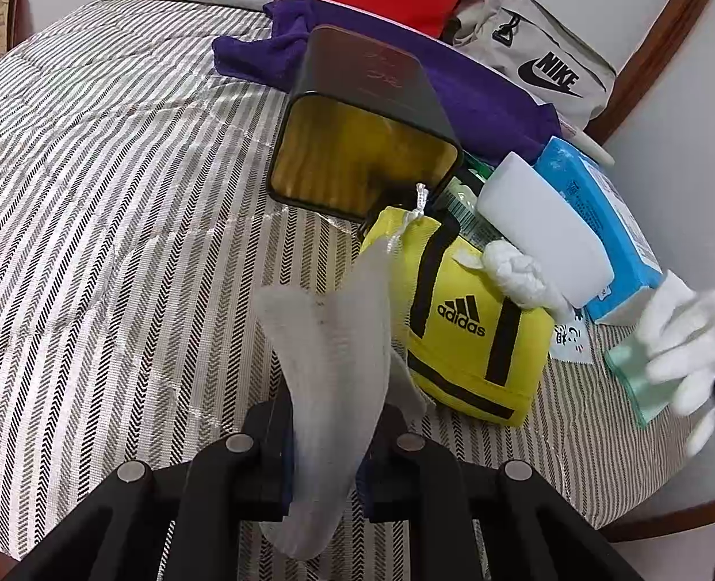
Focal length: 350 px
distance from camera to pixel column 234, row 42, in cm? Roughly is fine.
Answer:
19cm
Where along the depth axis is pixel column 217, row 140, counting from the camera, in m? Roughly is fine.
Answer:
0.18m
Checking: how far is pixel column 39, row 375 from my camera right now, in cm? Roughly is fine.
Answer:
9cm
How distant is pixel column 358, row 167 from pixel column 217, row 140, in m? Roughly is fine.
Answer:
0.09m
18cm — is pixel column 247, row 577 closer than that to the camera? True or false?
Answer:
true
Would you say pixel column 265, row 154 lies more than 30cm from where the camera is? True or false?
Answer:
false
